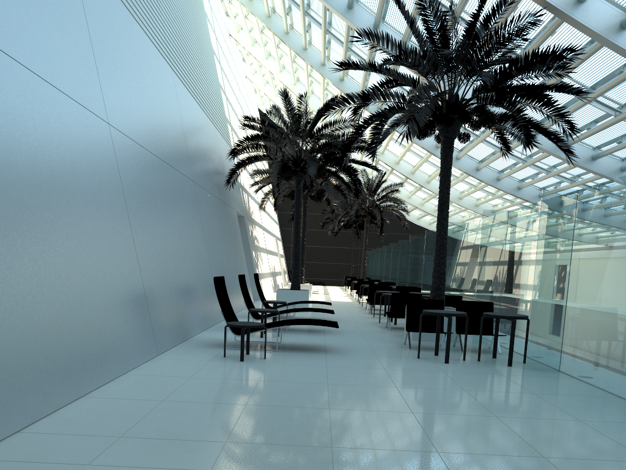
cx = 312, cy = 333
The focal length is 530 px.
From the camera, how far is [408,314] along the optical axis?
10038mm

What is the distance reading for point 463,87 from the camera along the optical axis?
16.0 metres

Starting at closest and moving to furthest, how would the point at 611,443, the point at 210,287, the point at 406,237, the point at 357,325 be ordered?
the point at 611,443 → the point at 210,287 → the point at 357,325 → the point at 406,237

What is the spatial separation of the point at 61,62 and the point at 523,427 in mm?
6392

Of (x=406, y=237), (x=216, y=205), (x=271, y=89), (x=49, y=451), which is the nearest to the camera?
(x=49, y=451)

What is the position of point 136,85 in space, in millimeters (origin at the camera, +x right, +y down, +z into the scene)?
(-2985, -4208, 9020)

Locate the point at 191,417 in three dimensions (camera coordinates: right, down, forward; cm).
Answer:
(-109, 74, 474)

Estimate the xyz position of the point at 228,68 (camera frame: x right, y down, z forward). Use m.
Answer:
(-3.80, -11.94, 23.95)

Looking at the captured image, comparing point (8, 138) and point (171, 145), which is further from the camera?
point (171, 145)

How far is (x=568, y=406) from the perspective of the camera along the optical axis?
5.79 meters

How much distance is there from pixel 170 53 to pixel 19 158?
28.9 ft

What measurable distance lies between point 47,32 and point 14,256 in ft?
10.1

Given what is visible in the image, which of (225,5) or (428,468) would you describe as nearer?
(428,468)

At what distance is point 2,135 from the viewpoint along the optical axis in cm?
464

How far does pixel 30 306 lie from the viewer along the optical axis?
15.2 ft

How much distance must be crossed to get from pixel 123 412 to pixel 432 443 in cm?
274

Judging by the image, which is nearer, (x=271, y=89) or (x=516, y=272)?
(x=516, y=272)

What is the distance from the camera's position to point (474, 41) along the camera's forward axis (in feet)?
34.1

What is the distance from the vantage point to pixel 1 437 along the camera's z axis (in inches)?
155

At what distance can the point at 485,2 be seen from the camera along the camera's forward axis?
9.58 meters

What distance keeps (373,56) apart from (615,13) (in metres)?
10.1

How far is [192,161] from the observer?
41.3ft

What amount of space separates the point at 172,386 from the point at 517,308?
6.65m
